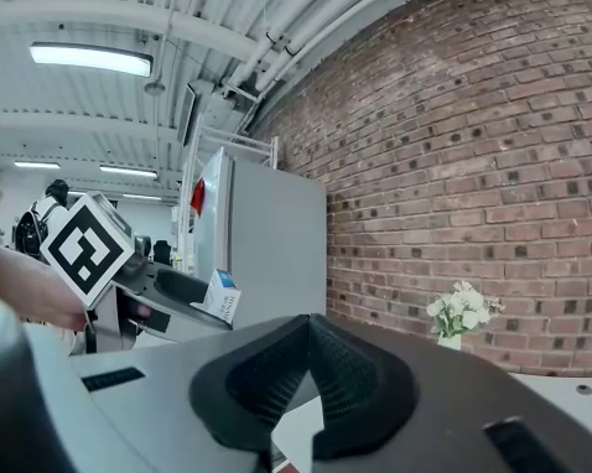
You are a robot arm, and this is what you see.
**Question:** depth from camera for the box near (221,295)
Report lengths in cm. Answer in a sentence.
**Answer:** In camera coordinates, the box near (221,295) has a depth of 18.1 centimetres.

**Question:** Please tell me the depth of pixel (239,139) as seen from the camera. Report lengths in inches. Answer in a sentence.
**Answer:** In this image, the depth of pixel (239,139) is roughly 50.3 inches.

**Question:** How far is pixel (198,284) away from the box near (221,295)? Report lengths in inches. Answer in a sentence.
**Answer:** The straight-line distance between pixel (198,284) and the box near (221,295) is 3.3 inches.

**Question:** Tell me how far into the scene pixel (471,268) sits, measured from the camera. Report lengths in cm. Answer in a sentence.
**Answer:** From where the picture was taken, pixel (471,268) is about 47.4 centimetres away.

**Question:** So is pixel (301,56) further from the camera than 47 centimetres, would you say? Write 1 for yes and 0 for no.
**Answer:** 1

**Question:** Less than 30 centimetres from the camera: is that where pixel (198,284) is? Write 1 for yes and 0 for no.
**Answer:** 1

